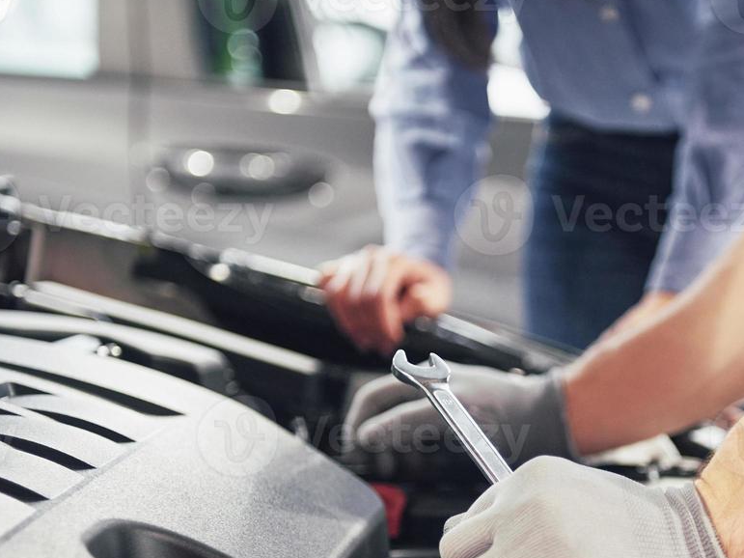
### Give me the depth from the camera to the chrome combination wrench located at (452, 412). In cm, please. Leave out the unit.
97.6

